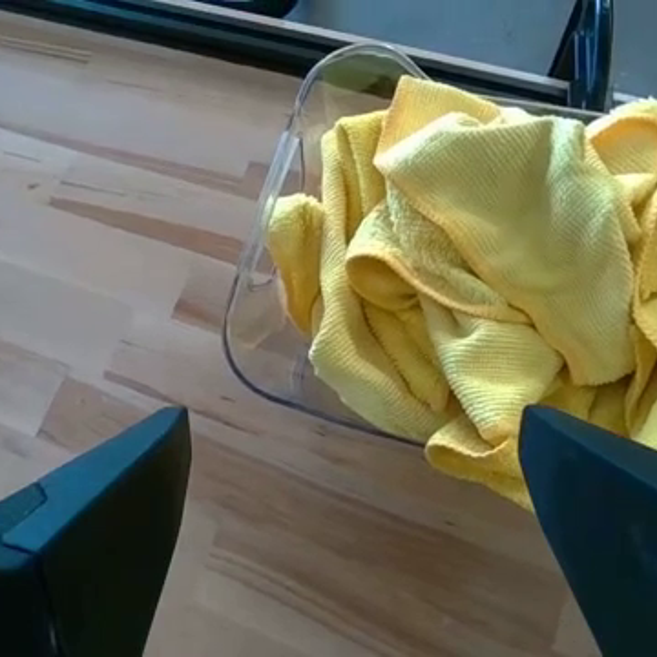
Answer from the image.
**Question:** Which way, and how far, should the hand shift sideways to be centered on the yellow towels at (533, 274)? I need it in m. Tell me briefly.
**Answer:** Maybe 0.076 m right.

**Question:** Report the distance the yellow towels at (533, 274) lies ahead of the fingertips along the gripper's heading. I need it in m. Tell me briefly.
**Answer:** Roughly 0.121 m ahead of the tips.

